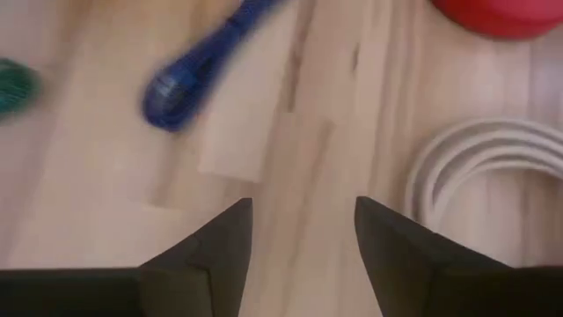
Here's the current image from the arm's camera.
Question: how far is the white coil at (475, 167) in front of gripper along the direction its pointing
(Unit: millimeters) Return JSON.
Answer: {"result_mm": 85}

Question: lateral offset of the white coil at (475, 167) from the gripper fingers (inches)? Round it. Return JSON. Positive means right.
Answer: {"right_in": 5}

